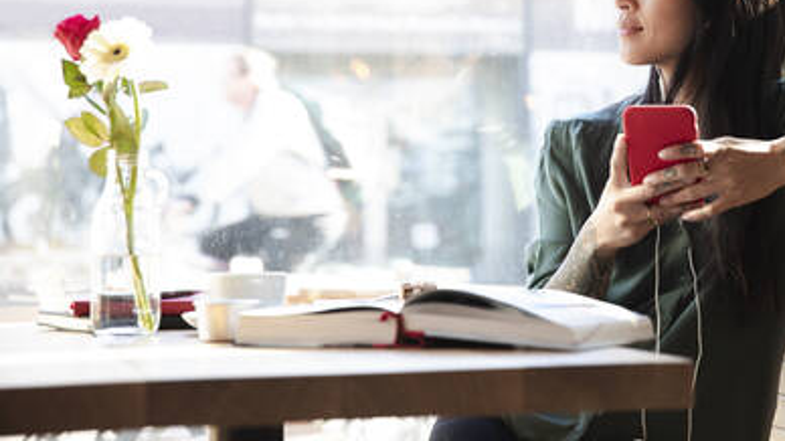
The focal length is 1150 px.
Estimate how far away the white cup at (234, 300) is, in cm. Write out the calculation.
Endpoints: (195, 301), (283, 301)
True size ≈ 10.4 cm
Size in pixels = 283 − 195 = 88 px
Depth = focal length × true size / size in pixels = 1150 × 10.4 / 88 = 135.9 cm
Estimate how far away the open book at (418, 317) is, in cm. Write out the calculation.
Endpoints: (234, 317), (652, 322)
True size ≈ 39.2 cm
Size in pixels = √((652 − 234)² + (322 − 317)²) = 418 px
Depth = focal length × true size / size in pixels = 1150 × 39.2 / 418 = 107.8 cm
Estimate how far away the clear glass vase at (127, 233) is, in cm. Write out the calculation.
Endpoints: (128, 157), (124, 333)
True size ≈ 19.2 cm
Size in pixels = √((128 − 124)² + (333 − 157)²) = 176 px
Depth = focal length × true size / size in pixels = 1150 × 19.2 / 176 = 125.5 cm
